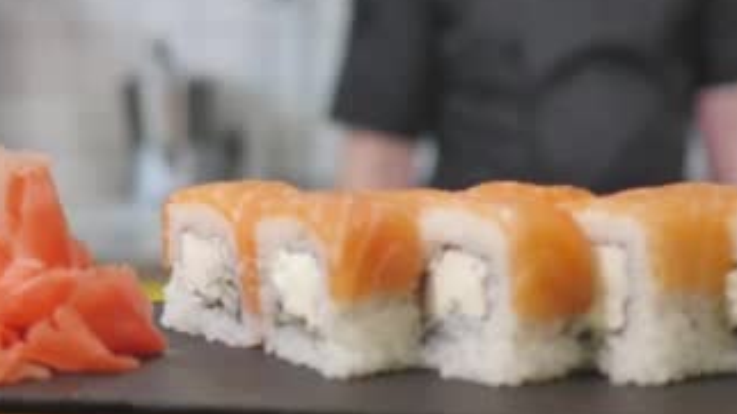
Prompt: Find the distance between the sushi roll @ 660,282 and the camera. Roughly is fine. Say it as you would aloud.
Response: Forty-two centimetres

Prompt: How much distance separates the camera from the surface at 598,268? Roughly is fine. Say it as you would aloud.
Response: Forty-three centimetres

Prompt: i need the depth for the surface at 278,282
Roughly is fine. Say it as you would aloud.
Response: Forty-four centimetres

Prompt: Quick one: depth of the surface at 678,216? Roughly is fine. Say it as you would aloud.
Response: Forty-two centimetres

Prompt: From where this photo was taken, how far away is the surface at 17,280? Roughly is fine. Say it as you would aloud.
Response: Forty-three centimetres

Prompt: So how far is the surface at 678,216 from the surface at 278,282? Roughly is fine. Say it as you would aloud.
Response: Nine centimetres

